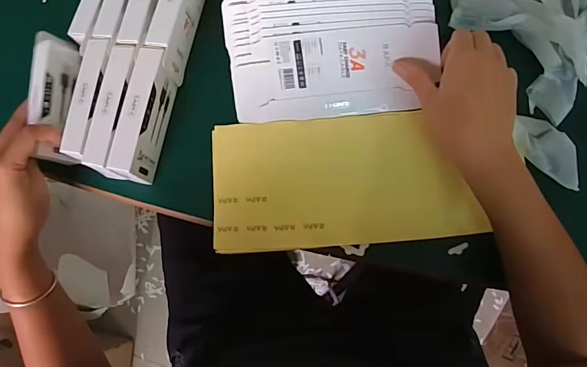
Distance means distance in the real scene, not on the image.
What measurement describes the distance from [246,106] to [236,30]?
0.254ft

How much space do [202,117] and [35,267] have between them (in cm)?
22.7

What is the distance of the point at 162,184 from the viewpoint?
15.85 inches

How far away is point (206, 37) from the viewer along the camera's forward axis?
42.4 cm

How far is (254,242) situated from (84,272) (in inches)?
28.14

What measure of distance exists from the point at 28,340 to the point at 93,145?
22.0 cm

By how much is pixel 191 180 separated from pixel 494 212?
0.922 ft

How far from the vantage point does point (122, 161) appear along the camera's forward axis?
13.63 inches

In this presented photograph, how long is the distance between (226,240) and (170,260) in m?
0.282

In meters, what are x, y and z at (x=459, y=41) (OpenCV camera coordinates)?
(0.155, -0.121, 0.345)

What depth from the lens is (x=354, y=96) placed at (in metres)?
0.401

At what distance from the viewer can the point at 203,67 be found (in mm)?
419

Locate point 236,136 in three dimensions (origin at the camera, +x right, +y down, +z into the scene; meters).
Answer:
(-0.055, -0.046, 0.404)

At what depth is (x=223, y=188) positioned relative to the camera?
0.399 meters

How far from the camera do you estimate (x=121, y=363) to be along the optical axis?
39.84 inches

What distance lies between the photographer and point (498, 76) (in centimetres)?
32.8

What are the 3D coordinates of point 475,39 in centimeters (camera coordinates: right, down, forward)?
(17.1, -12.3, 34.3)

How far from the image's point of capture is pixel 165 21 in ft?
1.210
